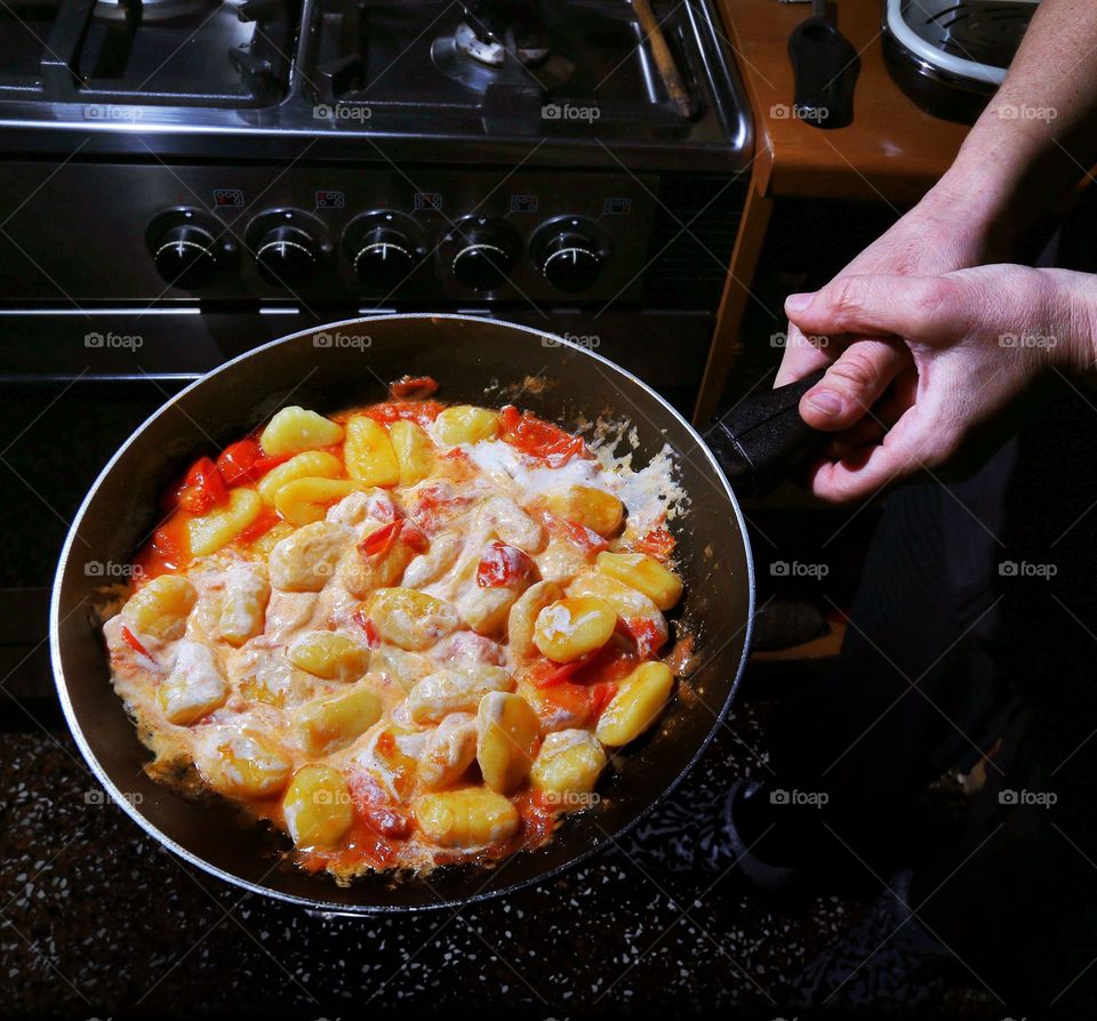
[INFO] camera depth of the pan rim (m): 0.459
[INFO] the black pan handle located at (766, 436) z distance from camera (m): 0.520
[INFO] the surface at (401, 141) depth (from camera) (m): 0.618
